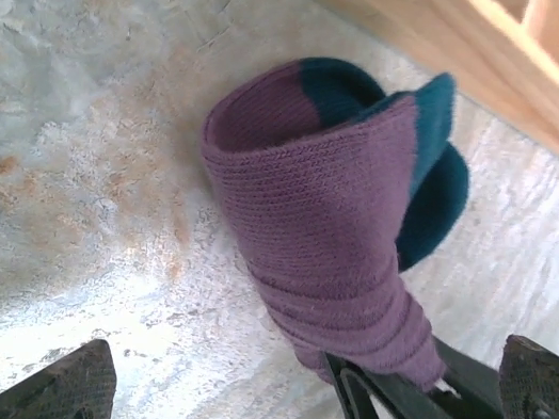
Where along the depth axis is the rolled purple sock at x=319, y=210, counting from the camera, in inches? 4.3 inches
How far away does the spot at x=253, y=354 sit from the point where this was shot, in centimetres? 16.4 centimetres
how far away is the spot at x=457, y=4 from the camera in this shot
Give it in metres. 0.118 metres
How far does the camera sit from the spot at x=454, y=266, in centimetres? 24.0 centimetres
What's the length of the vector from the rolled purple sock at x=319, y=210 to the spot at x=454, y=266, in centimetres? 16.5 centimetres
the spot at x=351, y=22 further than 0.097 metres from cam yep
